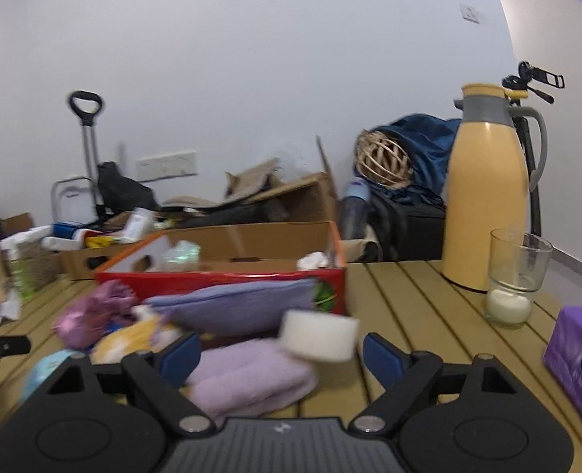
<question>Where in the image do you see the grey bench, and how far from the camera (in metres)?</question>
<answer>I don't see a grey bench.</answer>
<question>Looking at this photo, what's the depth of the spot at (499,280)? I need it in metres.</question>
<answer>0.290 m</answer>
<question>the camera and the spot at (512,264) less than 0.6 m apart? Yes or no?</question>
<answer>yes</answer>
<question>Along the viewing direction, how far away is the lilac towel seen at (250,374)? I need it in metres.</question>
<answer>0.198 m</answer>
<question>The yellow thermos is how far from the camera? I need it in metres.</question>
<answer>0.350 m</answer>
